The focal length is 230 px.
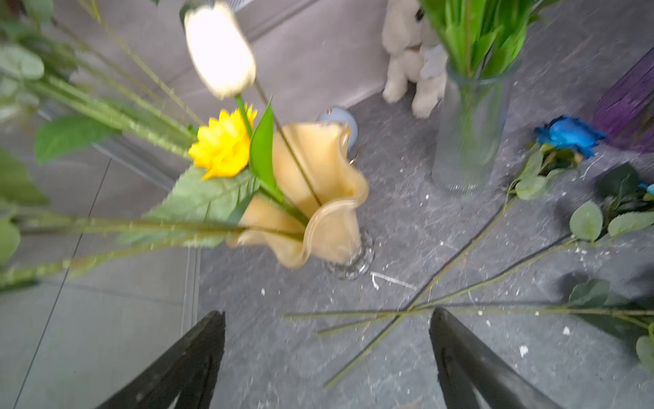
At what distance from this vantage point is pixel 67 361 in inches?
12.80

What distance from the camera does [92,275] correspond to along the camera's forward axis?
1.280 feet

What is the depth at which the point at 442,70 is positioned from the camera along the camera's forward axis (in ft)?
1.40

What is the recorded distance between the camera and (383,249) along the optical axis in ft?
1.25

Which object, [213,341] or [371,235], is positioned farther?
[371,235]

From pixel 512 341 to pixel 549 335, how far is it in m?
0.04

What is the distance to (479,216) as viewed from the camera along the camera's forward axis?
1.162 ft

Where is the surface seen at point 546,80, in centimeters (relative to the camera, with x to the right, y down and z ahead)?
(40.6, -19.8, 42.1)

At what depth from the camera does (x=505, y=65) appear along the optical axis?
0.690 feet

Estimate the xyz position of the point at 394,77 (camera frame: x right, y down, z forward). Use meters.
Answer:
(0.147, -0.237, 0.492)

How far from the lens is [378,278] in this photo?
1.187ft

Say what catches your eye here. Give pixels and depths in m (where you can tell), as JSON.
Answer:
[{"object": "yellow wavy vase", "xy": [329, 198]}, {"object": "plush toy", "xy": [411, 54], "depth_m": 0.411}]

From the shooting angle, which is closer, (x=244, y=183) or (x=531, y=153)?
(x=244, y=183)

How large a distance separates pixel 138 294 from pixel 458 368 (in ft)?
1.85

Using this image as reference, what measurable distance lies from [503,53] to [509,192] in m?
0.23

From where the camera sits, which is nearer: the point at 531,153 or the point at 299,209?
the point at 299,209

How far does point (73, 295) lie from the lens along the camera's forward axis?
358 millimetres

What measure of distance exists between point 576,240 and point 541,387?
0.18 m
